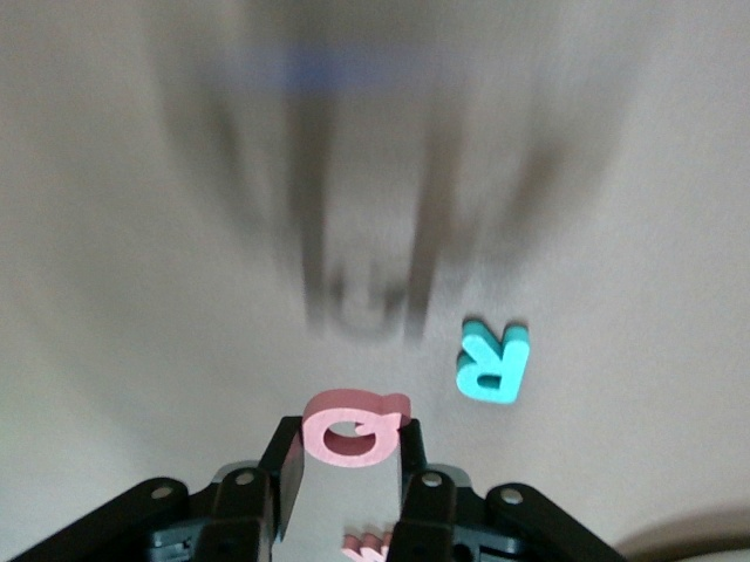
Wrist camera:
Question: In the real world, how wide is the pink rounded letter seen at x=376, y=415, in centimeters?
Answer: 3.1 centimetres.

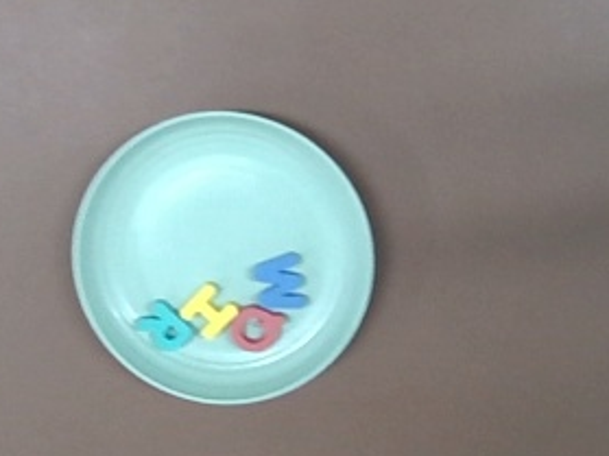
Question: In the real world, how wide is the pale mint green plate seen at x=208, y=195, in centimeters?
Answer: 20.0 centimetres.

